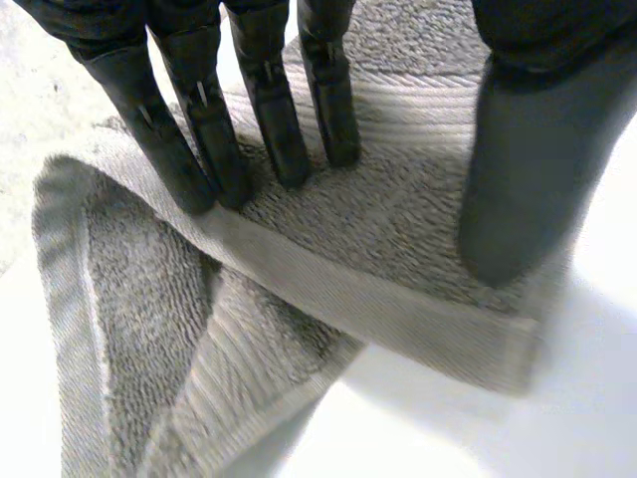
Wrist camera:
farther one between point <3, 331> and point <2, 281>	Point <2, 281>
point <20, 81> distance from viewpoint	50 cm
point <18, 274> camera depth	51 cm
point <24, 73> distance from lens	50 cm
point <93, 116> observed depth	55 cm
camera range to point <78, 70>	53 cm
